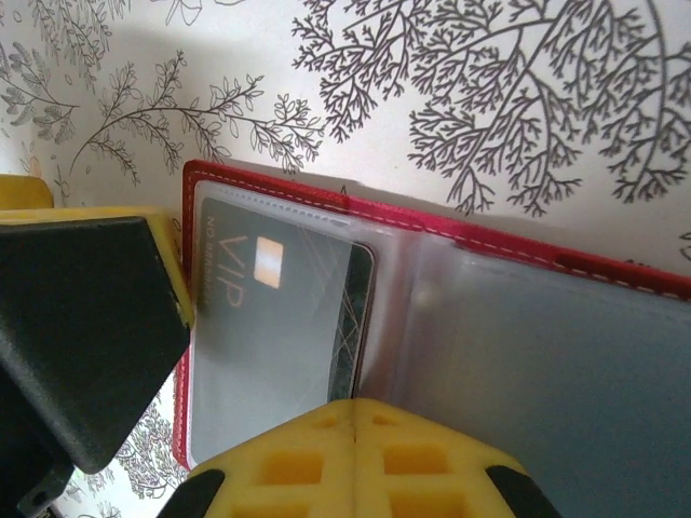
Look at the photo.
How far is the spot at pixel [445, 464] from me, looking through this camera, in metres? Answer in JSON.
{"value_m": 0.069}

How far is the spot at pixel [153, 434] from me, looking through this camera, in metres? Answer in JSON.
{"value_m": 0.169}

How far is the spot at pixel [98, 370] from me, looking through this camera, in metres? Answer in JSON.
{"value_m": 0.090}

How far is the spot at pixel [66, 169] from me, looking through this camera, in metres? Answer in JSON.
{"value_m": 0.172}

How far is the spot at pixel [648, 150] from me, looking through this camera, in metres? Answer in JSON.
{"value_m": 0.063}

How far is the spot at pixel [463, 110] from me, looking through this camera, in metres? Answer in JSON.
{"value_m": 0.077}

